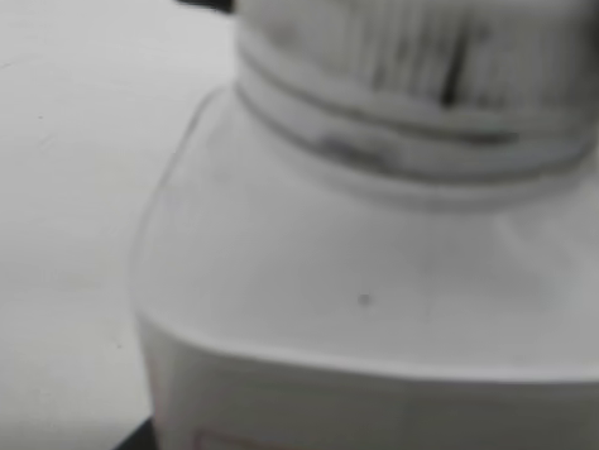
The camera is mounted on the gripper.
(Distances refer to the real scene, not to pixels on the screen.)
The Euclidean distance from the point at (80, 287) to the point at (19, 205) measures 0.056 m.
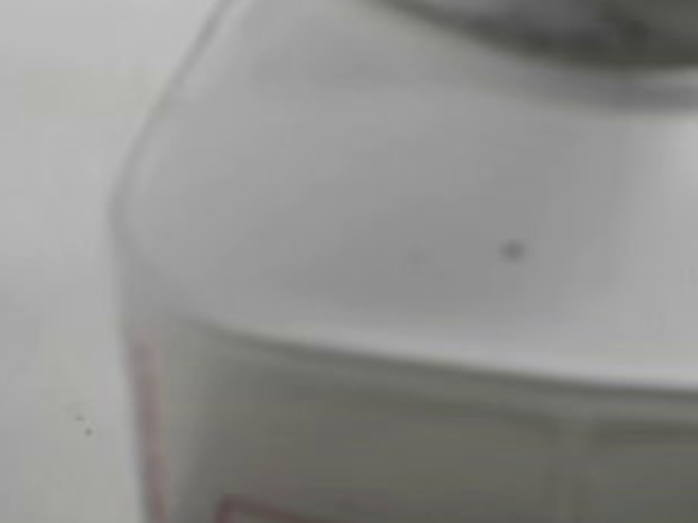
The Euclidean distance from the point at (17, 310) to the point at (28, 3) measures 0.133 m.
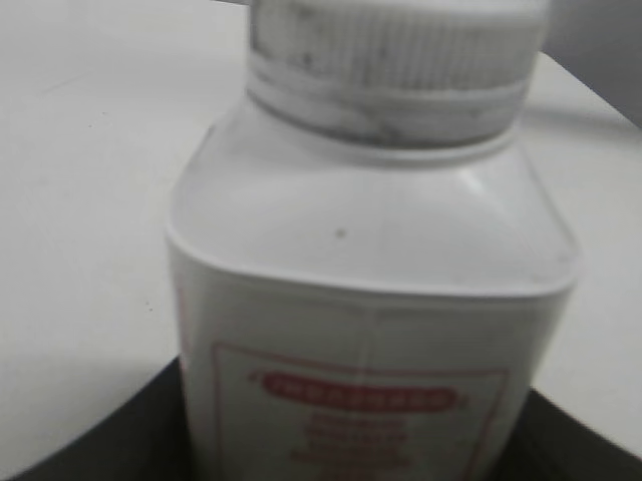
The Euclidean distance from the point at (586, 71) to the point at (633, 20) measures 0.071 m.
